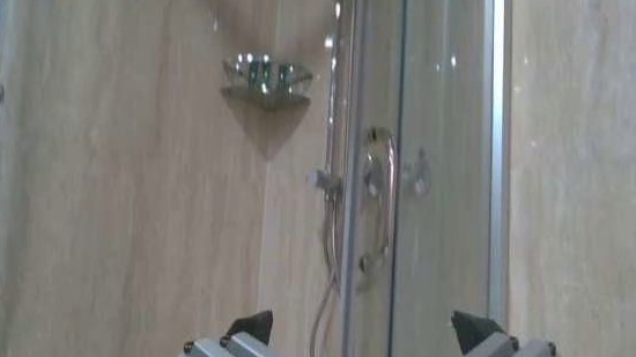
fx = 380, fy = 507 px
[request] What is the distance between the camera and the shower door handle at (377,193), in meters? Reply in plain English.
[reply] The shower door handle at (377,193) is at a depth of 0.54 meters.
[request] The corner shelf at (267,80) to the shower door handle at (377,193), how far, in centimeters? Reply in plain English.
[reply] A string stretched from the corner shelf at (267,80) to the shower door handle at (377,193) would measure 88 centimeters.
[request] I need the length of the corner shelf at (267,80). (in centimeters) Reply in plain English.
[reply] In the real world, the longest dimension of the corner shelf at (267,80) is about 29 centimeters.
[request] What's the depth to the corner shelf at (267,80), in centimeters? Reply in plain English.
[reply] From where the picture was taken, the corner shelf at (267,80) is about 131 centimeters away.
